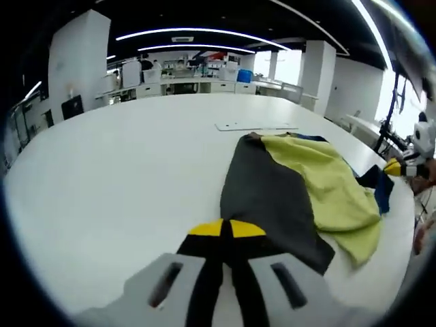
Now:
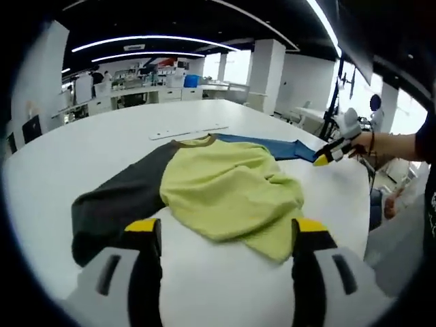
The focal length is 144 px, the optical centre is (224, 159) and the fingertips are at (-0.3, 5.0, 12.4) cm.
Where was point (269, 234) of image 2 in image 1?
[358, 237]
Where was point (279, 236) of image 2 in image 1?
[367, 242]
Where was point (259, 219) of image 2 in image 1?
[356, 222]
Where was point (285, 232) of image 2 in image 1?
[372, 239]
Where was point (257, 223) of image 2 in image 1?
[354, 225]
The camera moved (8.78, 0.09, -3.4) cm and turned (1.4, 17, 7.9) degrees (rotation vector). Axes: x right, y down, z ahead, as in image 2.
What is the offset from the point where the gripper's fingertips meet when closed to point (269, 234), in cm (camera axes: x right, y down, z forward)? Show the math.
Match in image 1: (358, 237)
Lens distortion: too large to triangulate
Depth by eye ≈ 17.8 cm
Right of the camera ≈ 6.4 cm
Down from the camera ≈ 10.5 cm
From the fingertips = (right, down, depth) − fingertips = (6.4, 10.5, 17.8) − (-0.3, 5.0, 12.4) = (6.7, 5.5, 5.4) cm
Between the fingers? no
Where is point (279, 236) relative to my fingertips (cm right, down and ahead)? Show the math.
Match in image 1: (367, 242)
Lens distortion: too large to triangulate
Depth by eye ≈ 17.6 cm
Right of the camera ≈ 8.1 cm
Down from the camera ≈ 11.2 cm
From the fingertips = (right, down, depth) − fingertips = (8.1, 11.2, 17.6) − (-0.3, 5.0, 12.4) = (8.4, 6.2, 5.2) cm
Between the fingers? no
